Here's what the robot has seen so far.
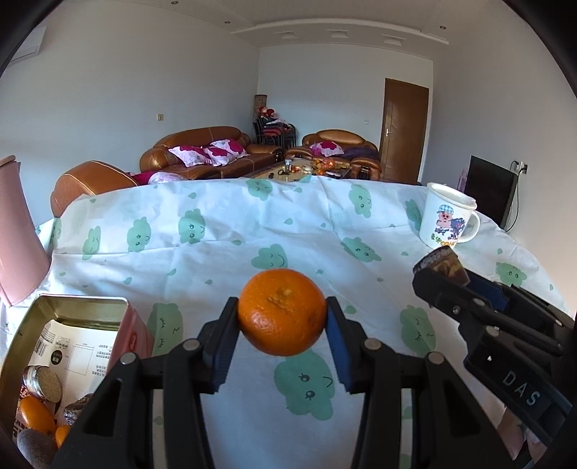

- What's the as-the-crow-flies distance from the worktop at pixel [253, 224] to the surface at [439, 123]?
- approx. 423.0 centimeters
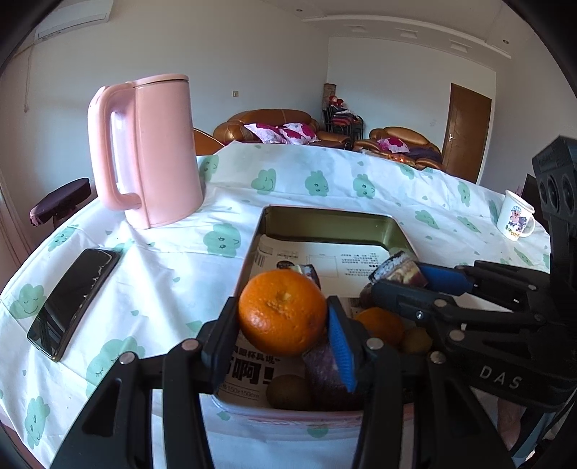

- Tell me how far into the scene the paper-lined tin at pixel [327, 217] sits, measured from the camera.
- approx. 24.1 centimeters
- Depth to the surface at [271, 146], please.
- approx. 41.7 centimeters
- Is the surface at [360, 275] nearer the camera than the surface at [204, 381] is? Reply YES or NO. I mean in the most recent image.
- NO
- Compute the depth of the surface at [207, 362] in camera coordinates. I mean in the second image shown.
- approx. 7.0 centimeters
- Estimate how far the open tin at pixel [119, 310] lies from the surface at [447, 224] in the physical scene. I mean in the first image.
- approx. 43.1 centimeters
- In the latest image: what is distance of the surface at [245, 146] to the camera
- approx. 40.0 centimeters
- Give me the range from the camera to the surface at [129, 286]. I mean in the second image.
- approx. 18.4 centimeters
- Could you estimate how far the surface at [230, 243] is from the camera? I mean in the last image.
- approx. 24.7 centimeters
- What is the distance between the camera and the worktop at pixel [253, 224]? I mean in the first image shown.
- approx. 33.3 centimeters
